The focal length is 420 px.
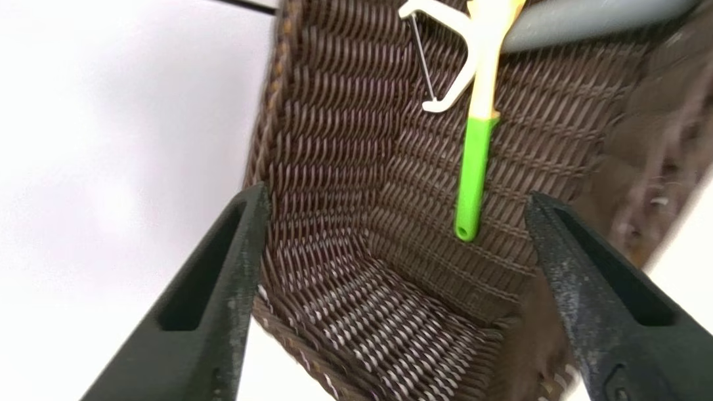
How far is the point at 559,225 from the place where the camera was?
104mm

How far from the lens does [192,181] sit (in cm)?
24.3

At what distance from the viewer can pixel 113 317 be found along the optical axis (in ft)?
0.820

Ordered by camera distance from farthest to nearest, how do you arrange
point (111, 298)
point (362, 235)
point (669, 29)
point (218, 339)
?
point (362, 235)
point (111, 298)
point (669, 29)
point (218, 339)

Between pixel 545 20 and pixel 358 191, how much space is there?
160 mm

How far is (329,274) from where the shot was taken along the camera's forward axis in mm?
303

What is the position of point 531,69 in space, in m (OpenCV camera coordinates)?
(0.098, -0.073, 0.235)

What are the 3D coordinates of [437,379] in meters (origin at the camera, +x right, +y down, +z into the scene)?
(0.047, 0.103, 0.239)

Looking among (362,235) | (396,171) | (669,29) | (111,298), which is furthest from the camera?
(362,235)

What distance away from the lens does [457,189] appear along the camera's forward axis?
0.271m

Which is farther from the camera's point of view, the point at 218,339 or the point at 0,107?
the point at 0,107

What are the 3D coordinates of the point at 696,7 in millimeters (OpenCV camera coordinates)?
(131, -74, 160)

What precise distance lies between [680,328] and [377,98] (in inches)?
8.86

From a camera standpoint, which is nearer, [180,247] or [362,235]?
[180,247]

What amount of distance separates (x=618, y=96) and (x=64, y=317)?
31.1cm

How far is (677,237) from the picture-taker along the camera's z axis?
20.4 centimetres

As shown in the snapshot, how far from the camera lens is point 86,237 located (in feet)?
0.710

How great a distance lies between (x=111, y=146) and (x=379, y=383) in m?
0.184

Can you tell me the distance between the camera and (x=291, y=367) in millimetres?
423

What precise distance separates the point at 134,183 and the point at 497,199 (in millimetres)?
203

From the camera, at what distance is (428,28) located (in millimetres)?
265

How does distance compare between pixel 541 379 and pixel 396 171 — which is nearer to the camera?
pixel 541 379
